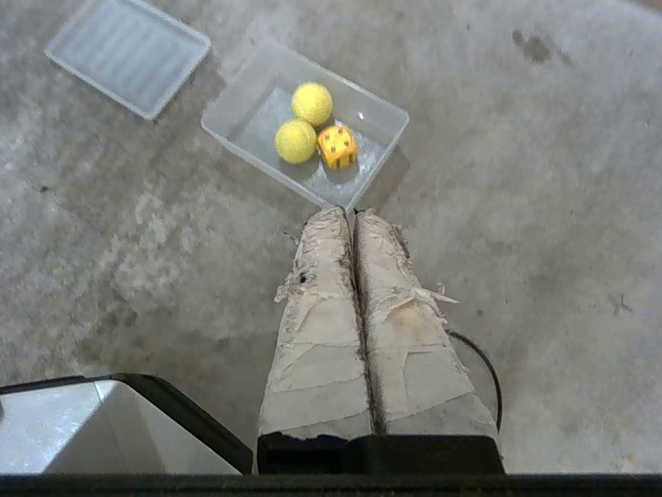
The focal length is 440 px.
Would the yellow die be narrow enough to fit between fingers spread 37 mm apart? Reply YES or NO.
=> NO
Looking through the camera, how would the tennis ball seen at (x=312, y=97) have to move, left/right, up/down and forward/back, to end up at the yellow die seen at (x=339, y=150)? I need it in millimeters. Use signs: + is left and down and forward.
=> [-41, 86, -16]
Is the tennis ball narrow enough to fit between the fingers when they open to 30 mm? Reply YES or NO.
=> NO
